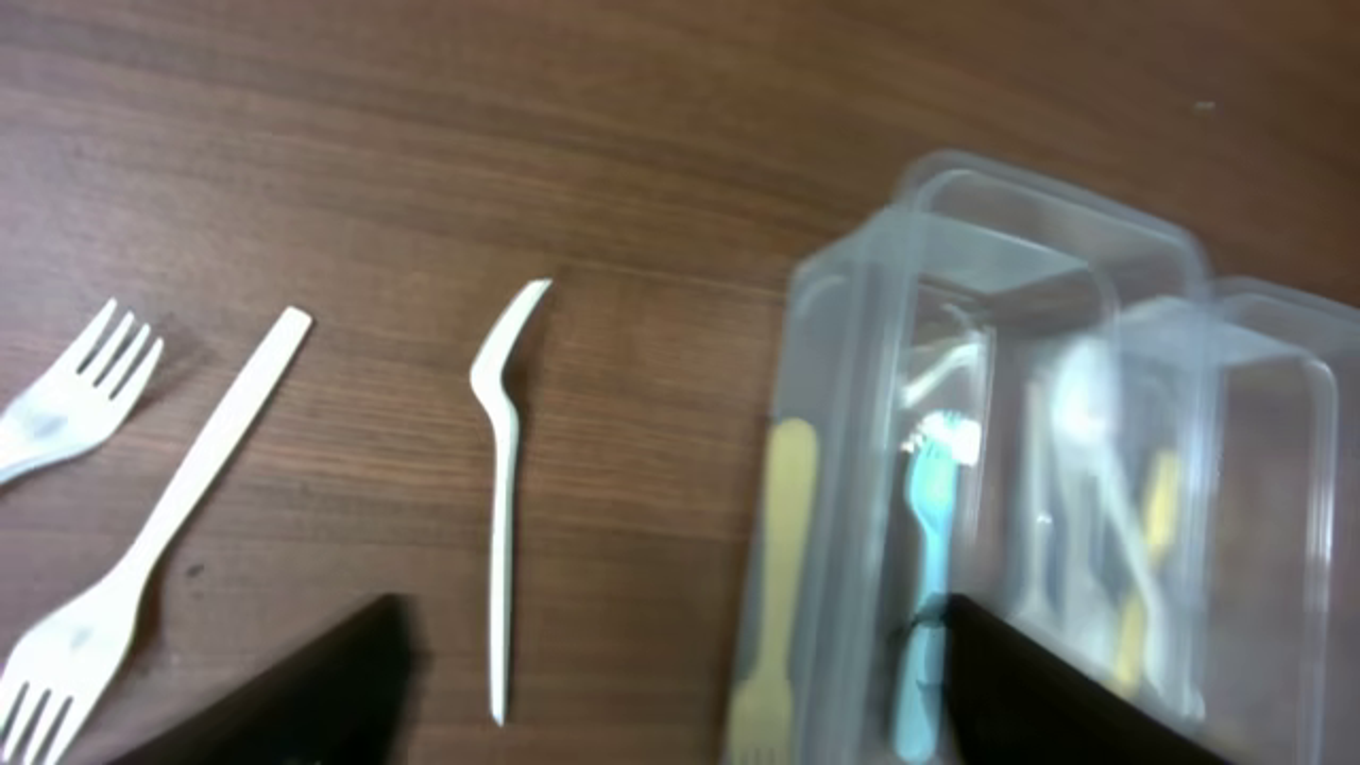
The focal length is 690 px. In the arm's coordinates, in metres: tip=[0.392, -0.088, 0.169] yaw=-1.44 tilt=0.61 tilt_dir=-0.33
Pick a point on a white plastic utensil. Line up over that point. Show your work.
White plastic utensil: at (489, 364)
Spot straight below the gripper: (537, 504)
Offset right in the picture ≈ -0.020 m
Offset up in the picture ≈ 0.055 m
Picture right, in the arm's axes = (cos(yaw), sin(yaw)) = (cos(-1.44), sin(-1.44)) = (0.130, -0.991)
Picture up, in the arm's axes = (-sin(yaw), cos(yaw)) = (0.991, 0.130)
Move = offset right · picture right + offset up · picture up = -0.020 · (0.130, -0.991) + 0.055 · (0.991, 0.130) = (0.052, 0.027) m
New position = tip + move = (0.392, -0.088) + (0.052, 0.027) = (0.444, -0.061) m
Distance to move = √(0.052² + 0.027²) = 0.059 m
Lined up to begin with (within 0.02 m)? 0.059 ≥ 0.02, so no
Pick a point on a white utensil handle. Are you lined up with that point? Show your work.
White utensil handle: at (247, 394)
Spot straight below the gripper: (537, 504)
Offset right in the picture ≈ -0.103 m
Offset up in the picture ≈ 0.041 m
Picture right, in the arm's axes = (cos(yaw), sin(yaw)) = (cos(-1.44), sin(-1.44)) = (0.130, -0.991)
Picture up, in the arm's axes = (-sin(yaw), cos(yaw)) = (0.991, 0.130)
Move = offset right · picture right + offset up · picture up = -0.103 · (0.130, -0.991) + 0.041 · (0.991, 0.130) = (0.027, 0.107) m
New position = tip + move = (0.392, -0.088) + (0.027, 0.107) = (0.419, 0.019) m
Distance to move = √(0.027² + 0.107²) = 0.110 m
Lined up (within 0.02 m)? 0.110 ≥ 0.02, so no
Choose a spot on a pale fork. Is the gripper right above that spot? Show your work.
Pale fork: at (69, 413)
Spot straight below the gripper: (537, 504)
Offset right in the picture ≈ -0.153 m
Offset up in the picture ≈ 0.032 m
Picture right, in the arm's axes = (cos(yaw), sin(yaw)) = (cos(-1.44), sin(-1.44)) = (0.130, -0.991)
Picture up, in the arm's axes = (-sin(yaw), cos(yaw)) = (0.991, 0.130)
Move = offset right · picture right + offset up · picture up = -0.153 · (0.130, -0.991) + 0.032 · (0.991, 0.130) = (0.012, 0.156) m
New position = tip + move = (0.392, -0.088) + (0.012, 0.156) = (0.404, 0.068) m
Distance to move = √(0.012² + 0.156²) = 0.156 m
Lined up (within 0.02 m)? 0.156 ≥ 0.02, so no
